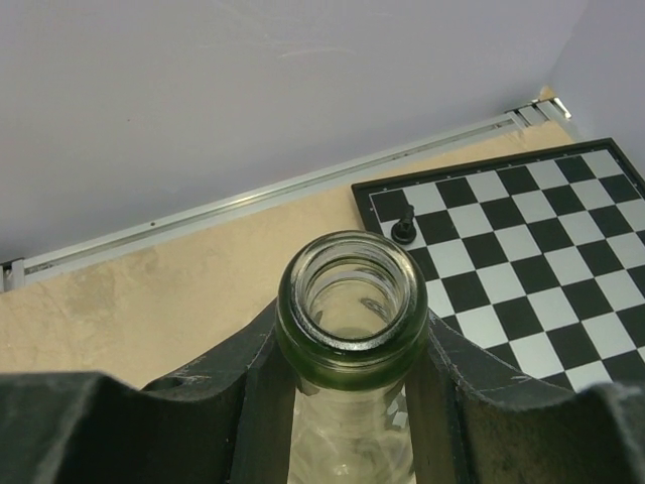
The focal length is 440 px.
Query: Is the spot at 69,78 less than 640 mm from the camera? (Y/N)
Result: Y
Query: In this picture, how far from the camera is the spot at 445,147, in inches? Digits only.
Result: 20.6
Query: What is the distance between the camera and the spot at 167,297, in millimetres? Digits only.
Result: 406
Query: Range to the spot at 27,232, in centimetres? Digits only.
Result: 45.0
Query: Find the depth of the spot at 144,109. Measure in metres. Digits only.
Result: 0.391
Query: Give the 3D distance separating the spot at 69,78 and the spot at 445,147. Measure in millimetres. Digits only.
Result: 386
